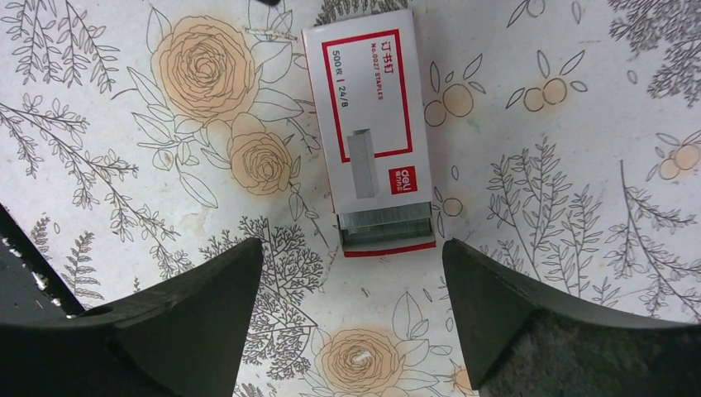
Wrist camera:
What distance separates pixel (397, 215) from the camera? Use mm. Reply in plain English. Measured from the camera, pixel (397, 215) is 142 millimeters away.
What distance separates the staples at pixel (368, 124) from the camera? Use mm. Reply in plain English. Measured from the camera, the staples at pixel (368, 124) is 130 millimeters away.
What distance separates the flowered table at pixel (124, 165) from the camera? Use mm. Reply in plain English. Measured from the camera, the flowered table at pixel (124, 165) is 150 millimeters away.
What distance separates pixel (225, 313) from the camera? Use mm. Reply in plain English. Measured from the camera, pixel (225, 313) is 107 millimeters away.
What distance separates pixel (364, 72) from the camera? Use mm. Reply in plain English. Measured from the camera, pixel (364, 72) is 125 millimeters away.
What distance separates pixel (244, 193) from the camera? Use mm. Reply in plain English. Measured from the camera, pixel (244, 193) is 152 millimeters away.
